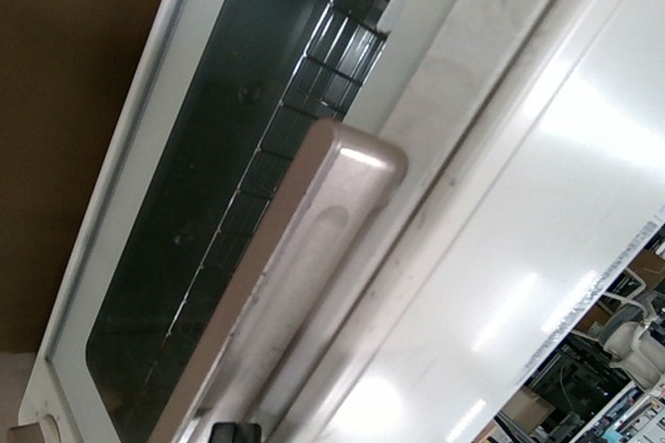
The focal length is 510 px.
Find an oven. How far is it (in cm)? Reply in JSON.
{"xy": [388, 162], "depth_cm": 12.8}
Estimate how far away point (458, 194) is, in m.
0.126
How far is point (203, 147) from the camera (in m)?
0.238
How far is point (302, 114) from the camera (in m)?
0.228
